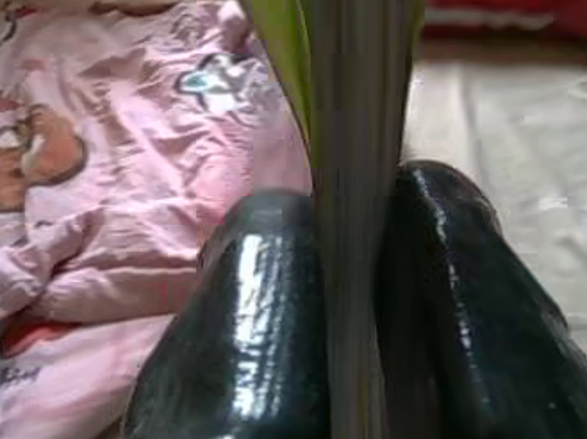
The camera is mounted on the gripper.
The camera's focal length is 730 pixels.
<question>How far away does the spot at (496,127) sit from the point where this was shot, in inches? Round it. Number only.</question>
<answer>31</answer>
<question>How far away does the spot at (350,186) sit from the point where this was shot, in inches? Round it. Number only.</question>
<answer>3</answer>
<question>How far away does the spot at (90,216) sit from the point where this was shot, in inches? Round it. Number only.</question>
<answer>27</answer>
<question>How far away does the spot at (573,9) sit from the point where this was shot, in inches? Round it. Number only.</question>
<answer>34</answer>
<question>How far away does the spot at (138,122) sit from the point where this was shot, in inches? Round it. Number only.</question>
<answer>35</answer>
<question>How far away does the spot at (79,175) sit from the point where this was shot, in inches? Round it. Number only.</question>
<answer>32</answer>
